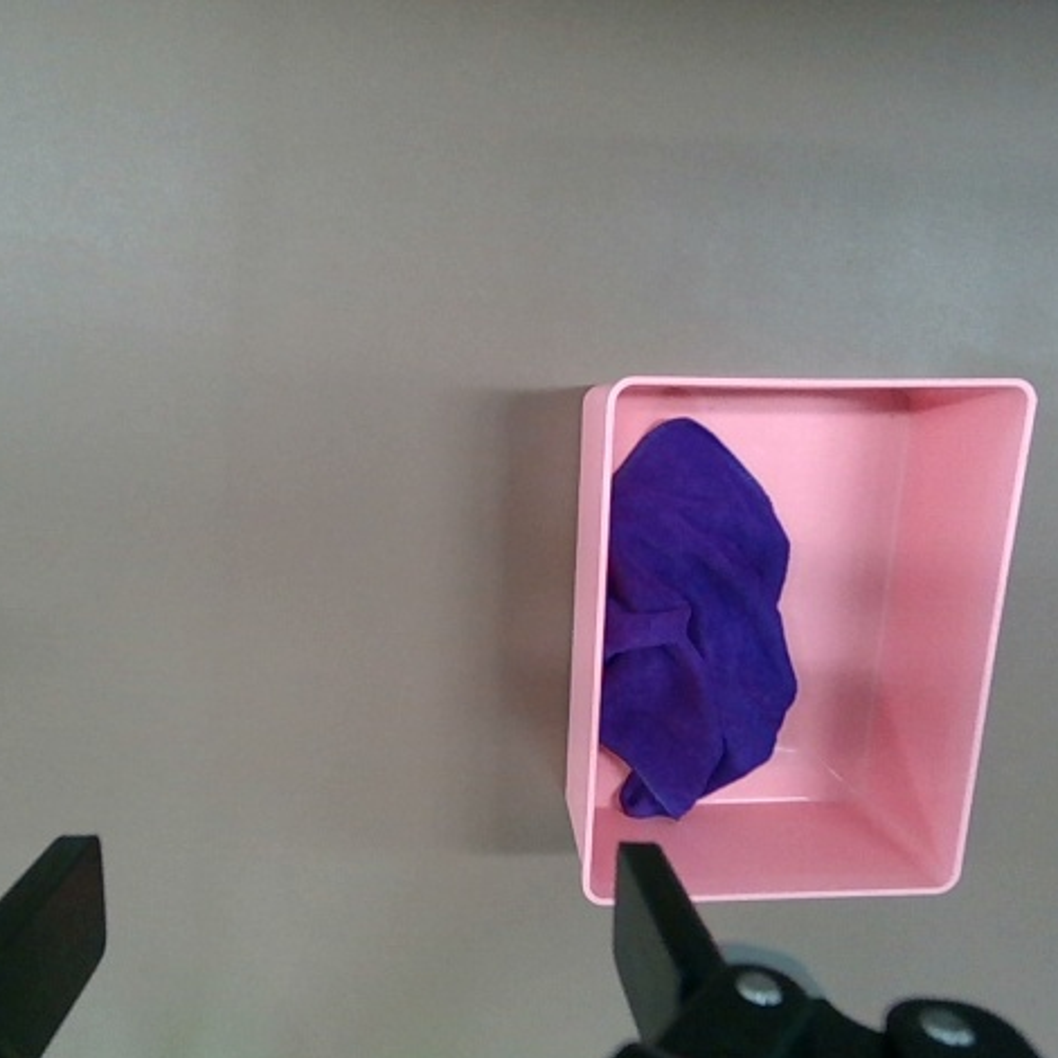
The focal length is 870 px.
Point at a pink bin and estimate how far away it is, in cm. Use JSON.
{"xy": [894, 478], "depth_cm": 58.5}
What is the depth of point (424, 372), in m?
0.556
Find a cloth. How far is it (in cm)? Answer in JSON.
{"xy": [698, 680], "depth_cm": 56.7}
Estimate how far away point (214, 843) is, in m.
0.625
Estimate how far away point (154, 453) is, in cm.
55.9
